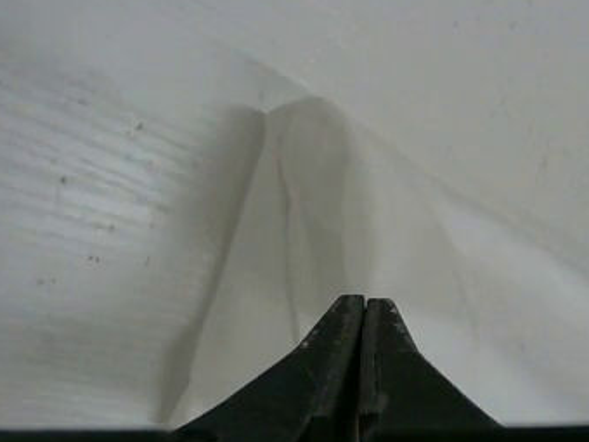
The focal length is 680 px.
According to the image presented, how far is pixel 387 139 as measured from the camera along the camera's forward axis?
0.271 m

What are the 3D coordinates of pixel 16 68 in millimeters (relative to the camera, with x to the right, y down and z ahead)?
(-76, -42, 199)

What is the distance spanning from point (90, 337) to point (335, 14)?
0.145 metres

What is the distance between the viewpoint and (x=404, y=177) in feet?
0.905

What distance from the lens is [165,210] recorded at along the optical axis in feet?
0.725

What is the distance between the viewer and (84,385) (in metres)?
0.206

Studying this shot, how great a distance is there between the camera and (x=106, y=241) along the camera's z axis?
21.1 centimetres

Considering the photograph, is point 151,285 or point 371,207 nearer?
point 151,285

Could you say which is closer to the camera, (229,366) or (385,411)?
(385,411)

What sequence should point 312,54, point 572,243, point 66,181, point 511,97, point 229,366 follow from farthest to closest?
point 572,243, point 511,97, point 312,54, point 229,366, point 66,181

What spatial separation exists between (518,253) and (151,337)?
7.11 inches

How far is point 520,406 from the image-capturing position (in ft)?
1.021

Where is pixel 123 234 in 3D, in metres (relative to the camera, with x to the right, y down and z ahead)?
(-0.051, 0.004, 0.214)

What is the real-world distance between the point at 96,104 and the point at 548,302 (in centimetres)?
23.1

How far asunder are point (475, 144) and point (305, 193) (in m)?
0.095

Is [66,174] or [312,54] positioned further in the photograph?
[312,54]

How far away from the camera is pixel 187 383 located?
223 millimetres

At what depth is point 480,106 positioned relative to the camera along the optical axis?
30.2 cm

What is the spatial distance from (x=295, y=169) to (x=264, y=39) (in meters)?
0.047

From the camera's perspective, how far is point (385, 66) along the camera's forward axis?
0.891 feet

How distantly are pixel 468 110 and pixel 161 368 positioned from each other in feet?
0.566

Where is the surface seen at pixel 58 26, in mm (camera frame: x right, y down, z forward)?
(-67, -56, 206)

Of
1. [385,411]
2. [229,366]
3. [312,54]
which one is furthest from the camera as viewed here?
[312,54]
